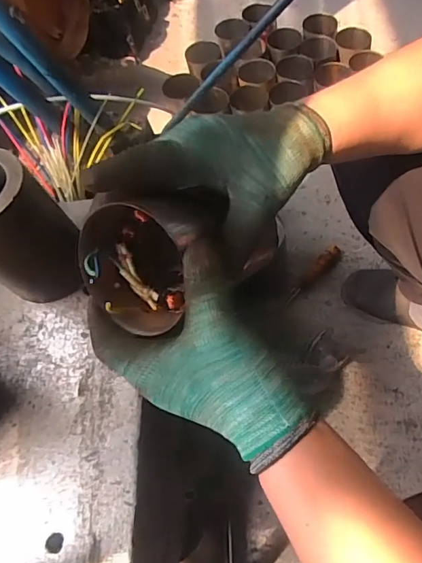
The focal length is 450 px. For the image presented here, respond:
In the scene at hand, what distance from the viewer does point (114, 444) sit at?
42.5 centimetres

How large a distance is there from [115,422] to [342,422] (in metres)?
0.501

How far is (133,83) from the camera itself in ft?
4.542

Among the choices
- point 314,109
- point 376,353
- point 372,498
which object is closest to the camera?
point 372,498

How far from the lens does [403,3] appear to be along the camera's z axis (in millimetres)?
1264

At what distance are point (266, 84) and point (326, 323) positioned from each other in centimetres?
58.4

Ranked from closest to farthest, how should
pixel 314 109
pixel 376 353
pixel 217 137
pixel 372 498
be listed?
pixel 372 498
pixel 217 137
pixel 314 109
pixel 376 353

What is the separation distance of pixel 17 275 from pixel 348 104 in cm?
33.6

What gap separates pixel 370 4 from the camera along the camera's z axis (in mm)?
1265

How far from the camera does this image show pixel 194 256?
0.283m

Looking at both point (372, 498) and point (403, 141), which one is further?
point (403, 141)

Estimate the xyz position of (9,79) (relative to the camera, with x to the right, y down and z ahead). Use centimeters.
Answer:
(-23.6, -24.8, 59.5)

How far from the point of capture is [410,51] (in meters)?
0.381

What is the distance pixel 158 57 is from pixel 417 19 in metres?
0.816

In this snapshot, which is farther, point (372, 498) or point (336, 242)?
point (336, 242)

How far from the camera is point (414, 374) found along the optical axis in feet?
2.625

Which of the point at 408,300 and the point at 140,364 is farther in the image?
the point at 408,300

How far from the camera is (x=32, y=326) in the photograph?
19.63 inches

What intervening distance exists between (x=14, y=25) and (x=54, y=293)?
0.949ft

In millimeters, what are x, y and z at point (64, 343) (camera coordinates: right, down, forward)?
(-136, 58, 481)

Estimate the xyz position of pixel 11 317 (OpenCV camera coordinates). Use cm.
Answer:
(-19.4, 3.3, 50.9)

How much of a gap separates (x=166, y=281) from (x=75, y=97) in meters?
0.357

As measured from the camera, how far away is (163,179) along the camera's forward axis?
318mm
